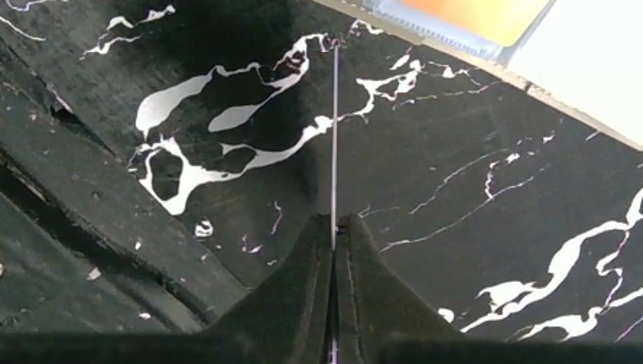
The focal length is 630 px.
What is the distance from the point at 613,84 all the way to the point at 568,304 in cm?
12.3

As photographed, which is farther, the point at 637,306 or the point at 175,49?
the point at 637,306

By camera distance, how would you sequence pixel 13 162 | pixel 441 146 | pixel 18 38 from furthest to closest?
pixel 441 146 > pixel 13 162 > pixel 18 38

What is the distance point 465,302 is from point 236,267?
3.82 inches

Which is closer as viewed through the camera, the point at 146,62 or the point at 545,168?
the point at 146,62

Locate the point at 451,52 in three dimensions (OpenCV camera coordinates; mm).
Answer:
(38, -38, 180)

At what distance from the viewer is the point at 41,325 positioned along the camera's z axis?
22.0 cm

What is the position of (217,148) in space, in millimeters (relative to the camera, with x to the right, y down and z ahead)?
(-31, -10, 188)

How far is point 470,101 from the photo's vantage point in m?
0.196

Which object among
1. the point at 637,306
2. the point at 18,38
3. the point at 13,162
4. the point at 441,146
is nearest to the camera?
the point at 18,38

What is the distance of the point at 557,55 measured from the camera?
6.80 inches

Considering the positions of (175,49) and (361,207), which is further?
(361,207)

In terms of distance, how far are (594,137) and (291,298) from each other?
16.0 centimetres

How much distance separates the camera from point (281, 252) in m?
0.219

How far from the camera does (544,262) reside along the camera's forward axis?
0.821 ft

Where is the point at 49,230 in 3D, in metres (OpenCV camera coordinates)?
(-0.085, 0.015, 0.199)

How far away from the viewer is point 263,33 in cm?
16.9

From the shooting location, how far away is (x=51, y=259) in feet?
0.671

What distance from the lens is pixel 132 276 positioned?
0.217 metres

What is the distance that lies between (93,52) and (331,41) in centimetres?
6.4

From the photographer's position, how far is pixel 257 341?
0.078 m

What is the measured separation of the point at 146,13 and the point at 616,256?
0.678ft

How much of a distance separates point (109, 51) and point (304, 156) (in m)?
0.065
